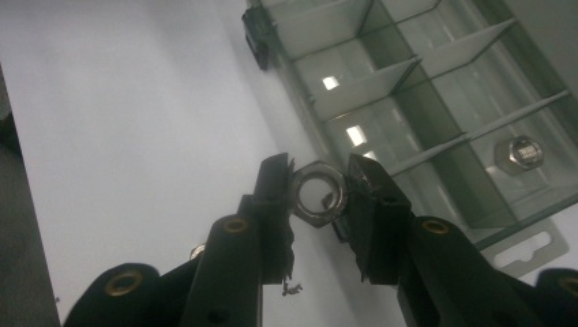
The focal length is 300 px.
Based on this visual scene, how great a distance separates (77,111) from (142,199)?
0.249 ft

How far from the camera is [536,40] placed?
0.678 feet

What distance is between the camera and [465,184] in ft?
0.520

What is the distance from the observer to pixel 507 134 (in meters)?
0.189

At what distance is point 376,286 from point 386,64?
13.3 centimetres

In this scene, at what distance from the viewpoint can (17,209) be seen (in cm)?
20.3

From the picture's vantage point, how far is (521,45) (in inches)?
6.55

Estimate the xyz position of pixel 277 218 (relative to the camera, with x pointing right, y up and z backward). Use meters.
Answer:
(-0.003, -0.014, -0.074)

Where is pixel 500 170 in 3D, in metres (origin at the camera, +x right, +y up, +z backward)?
(0.132, -0.005, -0.182)

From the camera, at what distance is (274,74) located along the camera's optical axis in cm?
19.8

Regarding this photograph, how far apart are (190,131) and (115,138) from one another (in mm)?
47

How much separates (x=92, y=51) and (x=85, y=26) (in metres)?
0.021

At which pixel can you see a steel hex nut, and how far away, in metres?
(316,192), 0.091 metres

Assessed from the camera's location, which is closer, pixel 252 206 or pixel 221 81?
pixel 252 206

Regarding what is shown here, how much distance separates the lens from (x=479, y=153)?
185 millimetres

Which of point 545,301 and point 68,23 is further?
point 68,23

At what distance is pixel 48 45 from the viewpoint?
20.2cm

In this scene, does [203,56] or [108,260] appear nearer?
[108,260]
